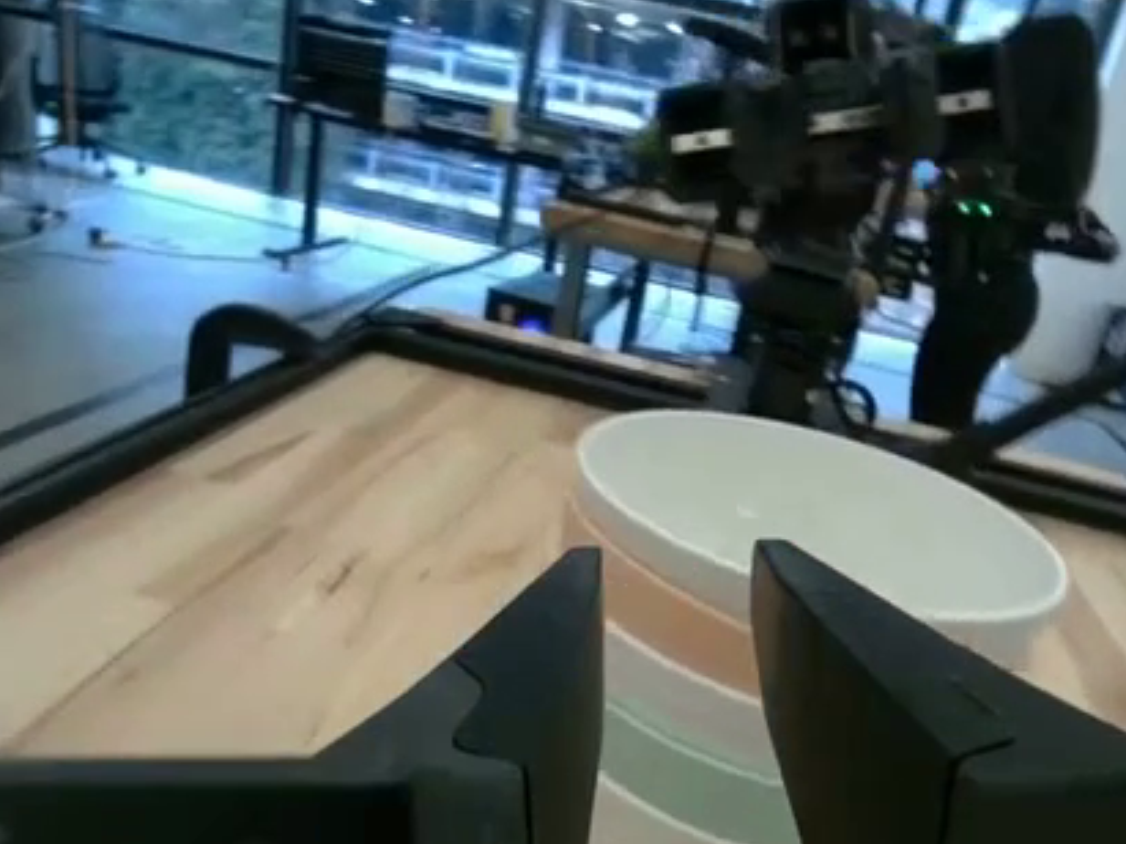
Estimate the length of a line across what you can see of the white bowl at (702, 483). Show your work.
Actual span ≈ 14.2 cm
Opposite edges: (576, 490), (1065, 574)
Apparent span = √((1065 - 576)² + (574 - 490)²) = 496 px
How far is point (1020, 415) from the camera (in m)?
0.722
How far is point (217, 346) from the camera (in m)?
0.685
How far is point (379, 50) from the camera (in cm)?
361.2
